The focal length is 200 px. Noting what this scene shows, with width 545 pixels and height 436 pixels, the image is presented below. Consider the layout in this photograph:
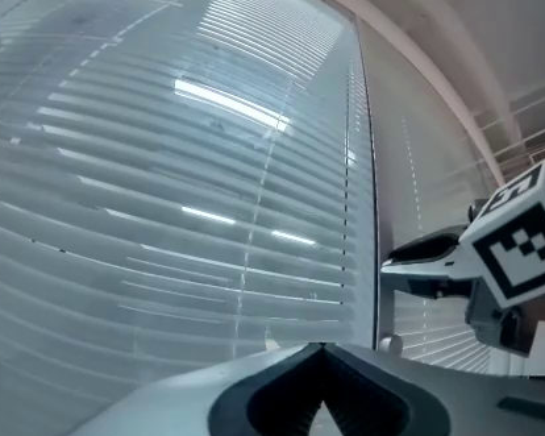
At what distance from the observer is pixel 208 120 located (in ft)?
0.772

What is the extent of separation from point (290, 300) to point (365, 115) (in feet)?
1.309

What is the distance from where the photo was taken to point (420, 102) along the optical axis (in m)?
0.646

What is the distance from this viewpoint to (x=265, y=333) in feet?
0.581

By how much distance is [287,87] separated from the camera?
30.8 cm

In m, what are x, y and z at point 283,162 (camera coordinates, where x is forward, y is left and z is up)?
(0.253, -0.013, 0.071)

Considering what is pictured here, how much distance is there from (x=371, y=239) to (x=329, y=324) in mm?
140

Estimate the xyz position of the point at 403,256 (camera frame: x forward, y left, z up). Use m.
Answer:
(0.204, -0.158, -0.045)

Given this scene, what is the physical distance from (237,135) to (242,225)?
11.6 cm

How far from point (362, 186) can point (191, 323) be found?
0.292 meters

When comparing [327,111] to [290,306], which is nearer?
[290,306]

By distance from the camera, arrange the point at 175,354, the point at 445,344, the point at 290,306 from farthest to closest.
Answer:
the point at 445,344
the point at 290,306
the point at 175,354

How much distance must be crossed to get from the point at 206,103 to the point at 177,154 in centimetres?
8.6

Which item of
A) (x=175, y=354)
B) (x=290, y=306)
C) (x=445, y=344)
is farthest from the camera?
(x=445, y=344)

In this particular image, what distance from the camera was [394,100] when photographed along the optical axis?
49.6 centimetres

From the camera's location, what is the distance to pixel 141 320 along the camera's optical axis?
0.485 ft

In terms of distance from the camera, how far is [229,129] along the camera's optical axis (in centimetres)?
24.1

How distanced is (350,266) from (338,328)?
8.0 cm

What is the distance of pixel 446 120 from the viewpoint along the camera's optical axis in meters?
0.795

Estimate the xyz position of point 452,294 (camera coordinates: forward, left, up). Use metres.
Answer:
(0.115, -0.148, -0.062)

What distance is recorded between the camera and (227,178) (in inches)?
8.64

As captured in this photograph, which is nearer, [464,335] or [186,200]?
[186,200]

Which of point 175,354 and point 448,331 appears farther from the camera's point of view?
point 448,331
